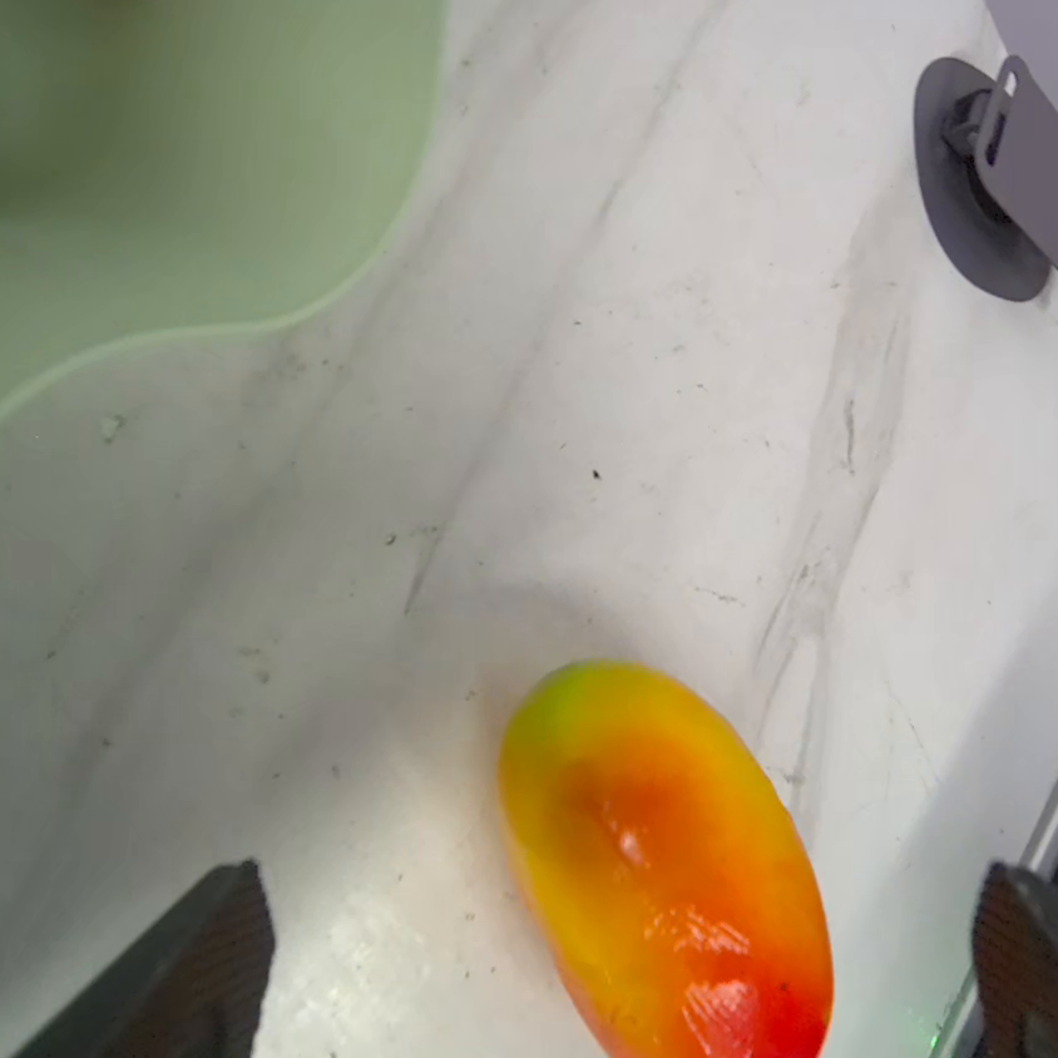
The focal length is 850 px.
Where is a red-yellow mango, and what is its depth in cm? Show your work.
Pixel: (661, 896)
Endpoints: (549, 945), (795, 828)
Size in the image = sqrt((795 - 549)^2 + (945 - 828)^2) = 272 px
True size ≈ 4.7 cm
Distance from the camera = focal length * true size / size in the image = 850 * 4.7 / 272 = 14.7 cm
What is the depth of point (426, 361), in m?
0.171
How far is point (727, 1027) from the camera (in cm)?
13.4
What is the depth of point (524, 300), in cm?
18.6
